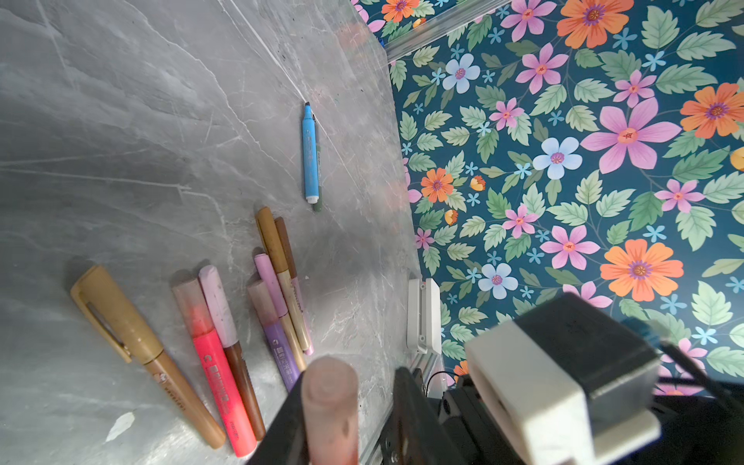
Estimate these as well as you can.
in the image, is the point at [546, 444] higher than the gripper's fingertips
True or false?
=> False.
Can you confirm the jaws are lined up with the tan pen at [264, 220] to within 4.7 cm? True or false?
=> False
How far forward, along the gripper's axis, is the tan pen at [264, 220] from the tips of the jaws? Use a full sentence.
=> Measured along the approach axis, the fingertips are short of the tan pen at [264, 220] by 15.8 cm.
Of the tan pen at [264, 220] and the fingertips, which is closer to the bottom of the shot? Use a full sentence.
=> The fingertips are nearer the bottom of the shot than the tan pen at [264, 220].
